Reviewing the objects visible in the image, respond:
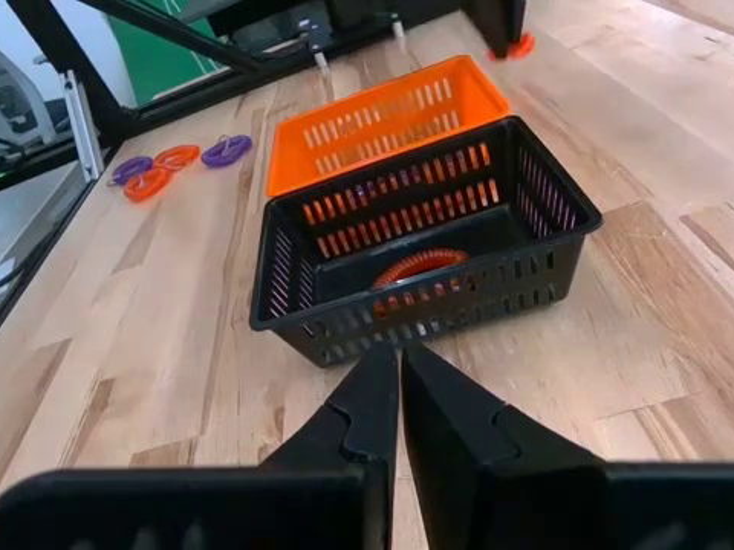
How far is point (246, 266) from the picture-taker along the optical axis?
1.157 feet

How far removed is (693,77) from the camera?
35.2 centimetres

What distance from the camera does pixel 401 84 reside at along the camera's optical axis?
1.221ft

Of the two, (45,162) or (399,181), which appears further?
(45,162)

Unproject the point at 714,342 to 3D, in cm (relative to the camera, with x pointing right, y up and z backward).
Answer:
(13.9, -2.7, -20.1)

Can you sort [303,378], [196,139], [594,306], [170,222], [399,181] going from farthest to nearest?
[196,139], [170,222], [399,181], [303,378], [594,306]

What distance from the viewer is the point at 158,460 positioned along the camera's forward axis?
9.70 inches

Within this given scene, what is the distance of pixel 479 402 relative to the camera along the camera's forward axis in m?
0.076

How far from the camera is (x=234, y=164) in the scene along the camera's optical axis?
503 millimetres

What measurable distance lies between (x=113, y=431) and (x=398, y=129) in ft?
0.932

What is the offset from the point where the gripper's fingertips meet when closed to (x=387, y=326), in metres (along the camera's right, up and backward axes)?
(0.002, -0.005, -0.120)

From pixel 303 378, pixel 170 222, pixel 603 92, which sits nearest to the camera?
pixel 303 378

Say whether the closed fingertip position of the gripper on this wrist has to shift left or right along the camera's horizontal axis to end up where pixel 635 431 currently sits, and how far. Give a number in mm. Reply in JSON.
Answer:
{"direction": "right", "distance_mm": 91}

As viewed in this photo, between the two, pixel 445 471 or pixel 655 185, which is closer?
pixel 445 471

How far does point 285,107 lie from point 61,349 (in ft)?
1.177

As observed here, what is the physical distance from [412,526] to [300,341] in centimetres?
9.0

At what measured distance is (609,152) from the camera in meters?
0.316

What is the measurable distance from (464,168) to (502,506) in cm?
25.6

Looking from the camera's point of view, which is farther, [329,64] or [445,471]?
[329,64]

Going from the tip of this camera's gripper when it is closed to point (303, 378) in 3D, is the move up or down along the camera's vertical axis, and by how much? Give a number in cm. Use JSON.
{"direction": "down", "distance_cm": 3.4}

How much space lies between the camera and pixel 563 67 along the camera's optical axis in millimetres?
425

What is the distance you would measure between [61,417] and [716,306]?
1.148 ft

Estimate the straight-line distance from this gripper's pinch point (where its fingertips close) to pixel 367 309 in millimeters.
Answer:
108

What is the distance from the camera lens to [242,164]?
0.496 m

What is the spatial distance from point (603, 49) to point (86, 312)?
1.561 feet

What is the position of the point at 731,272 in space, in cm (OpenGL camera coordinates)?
(16.1, 0.1, -22.3)

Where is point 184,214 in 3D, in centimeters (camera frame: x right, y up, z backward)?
(-16.8, 5.5, -45.3)
